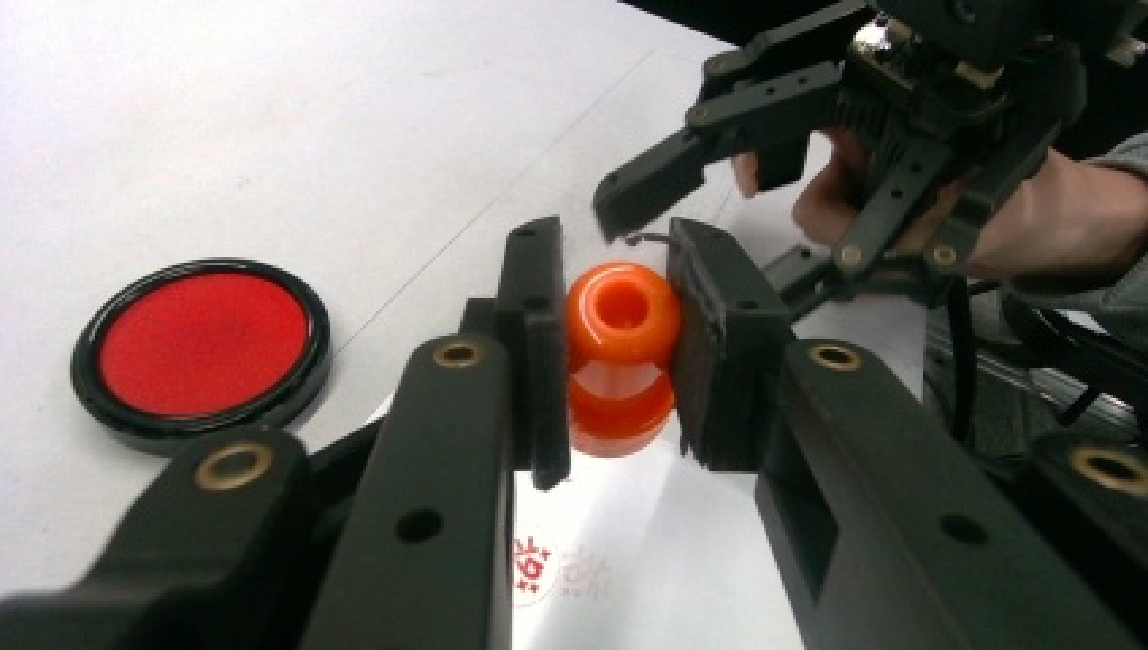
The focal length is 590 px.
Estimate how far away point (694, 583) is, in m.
0.172
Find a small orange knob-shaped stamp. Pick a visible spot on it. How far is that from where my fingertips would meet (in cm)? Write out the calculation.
Where the fingertips would meet: pixel (600, 299), depth ≈ 10.8 cm
Small orange knob-shaped stamp: pixel (624, 312), depth ≈ 10.3 cm
Ahead = object depth - fingertip depth = 10.3 - 10.8 = -0.5 cm
Right of the fingertips ≈ 0.4 cm
Down from the fingertips ≈ 0.2 cm
Straight-line distance = √(ahead² + right² + down²) = √((-0.5)² + 0.4² + 0.2²) = 0.7 cm
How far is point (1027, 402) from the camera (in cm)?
119.4
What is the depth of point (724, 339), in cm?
8.0
